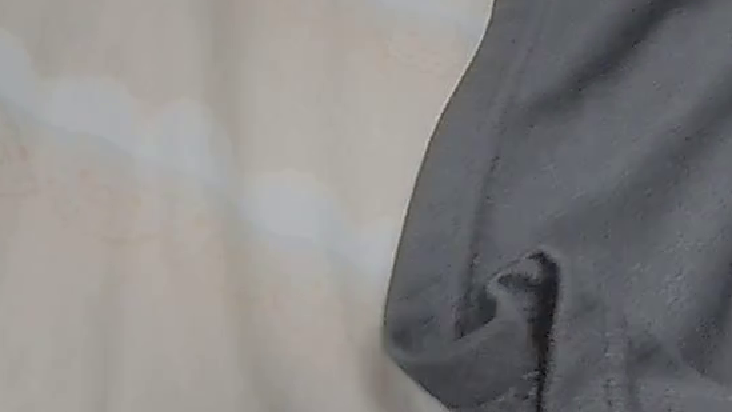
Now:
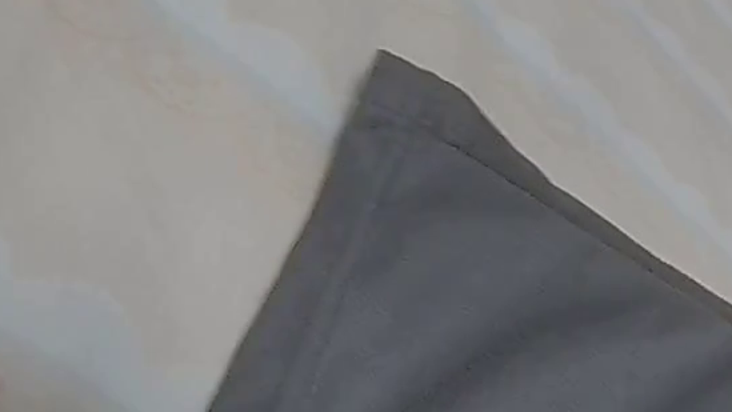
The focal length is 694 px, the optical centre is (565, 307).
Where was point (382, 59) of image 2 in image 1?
out of view
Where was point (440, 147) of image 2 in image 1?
out of view
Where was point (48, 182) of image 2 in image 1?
out of view
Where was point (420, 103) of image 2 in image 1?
out of view
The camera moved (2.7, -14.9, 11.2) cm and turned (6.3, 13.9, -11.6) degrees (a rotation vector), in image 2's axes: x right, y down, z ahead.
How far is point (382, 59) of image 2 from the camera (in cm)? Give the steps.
In image 1: out of view, so can't triangulate
Depth: about 16.6 cm
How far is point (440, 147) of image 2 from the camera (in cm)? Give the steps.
In image 1: out of view, so can't triangulate
Depth: about 16.6 cm
